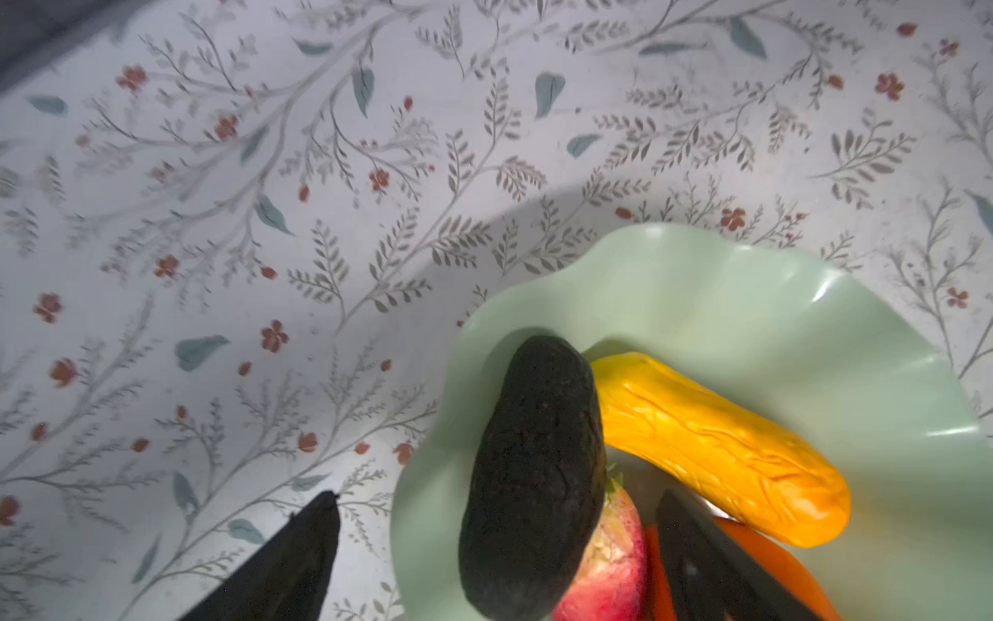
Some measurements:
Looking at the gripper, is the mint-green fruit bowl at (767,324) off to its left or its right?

right

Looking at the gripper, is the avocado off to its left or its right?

right

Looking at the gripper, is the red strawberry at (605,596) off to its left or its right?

right

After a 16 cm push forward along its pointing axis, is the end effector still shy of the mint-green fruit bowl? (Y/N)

N

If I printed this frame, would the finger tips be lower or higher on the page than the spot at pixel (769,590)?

higher

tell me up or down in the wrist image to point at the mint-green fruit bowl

up

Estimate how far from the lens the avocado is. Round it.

11 cm

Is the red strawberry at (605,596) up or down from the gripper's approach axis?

down

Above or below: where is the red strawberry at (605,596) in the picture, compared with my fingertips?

below

